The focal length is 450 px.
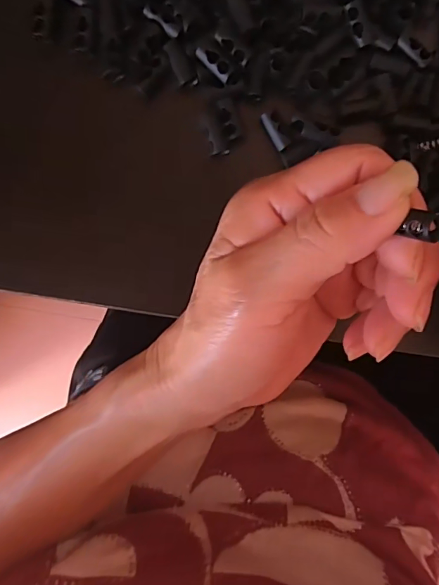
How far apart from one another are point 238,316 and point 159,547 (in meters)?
0.159

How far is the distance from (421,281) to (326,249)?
40mm

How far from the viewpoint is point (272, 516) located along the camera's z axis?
10.30 inches

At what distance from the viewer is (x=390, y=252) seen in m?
0.141

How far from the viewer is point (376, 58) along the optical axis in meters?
0.192

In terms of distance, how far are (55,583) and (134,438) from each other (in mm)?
81

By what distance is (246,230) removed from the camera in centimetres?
14.9

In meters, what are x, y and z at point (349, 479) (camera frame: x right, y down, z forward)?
(0.090, 0.127, 0.299)

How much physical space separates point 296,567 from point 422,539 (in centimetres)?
11.6

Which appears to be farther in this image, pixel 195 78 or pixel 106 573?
pixel 106 573

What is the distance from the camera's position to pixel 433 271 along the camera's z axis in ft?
0.480

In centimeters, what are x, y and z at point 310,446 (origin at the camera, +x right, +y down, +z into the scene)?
(6.5, 10.6, 30.7)

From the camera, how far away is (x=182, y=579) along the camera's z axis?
0.217m

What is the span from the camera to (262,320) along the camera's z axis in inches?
5.54

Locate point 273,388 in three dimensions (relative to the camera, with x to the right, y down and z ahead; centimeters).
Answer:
(2.4, 4.0, 18.8)

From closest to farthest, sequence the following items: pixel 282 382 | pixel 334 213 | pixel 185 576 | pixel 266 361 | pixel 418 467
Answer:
1. pixel 334 213
2. pixel 266 361
3. pixel 282 382
4. pixel 185 576
5. pixel 418 467

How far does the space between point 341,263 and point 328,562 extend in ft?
0.605

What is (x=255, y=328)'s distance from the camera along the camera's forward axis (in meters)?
0.143

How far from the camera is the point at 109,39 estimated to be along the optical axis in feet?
0.646

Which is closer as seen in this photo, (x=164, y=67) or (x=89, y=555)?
(x=164, y=67)

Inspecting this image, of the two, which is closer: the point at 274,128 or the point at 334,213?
the point at 334,213

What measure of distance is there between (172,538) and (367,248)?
193 mm

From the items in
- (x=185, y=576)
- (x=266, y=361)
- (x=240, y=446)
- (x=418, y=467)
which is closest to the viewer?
(x=266, y=361)
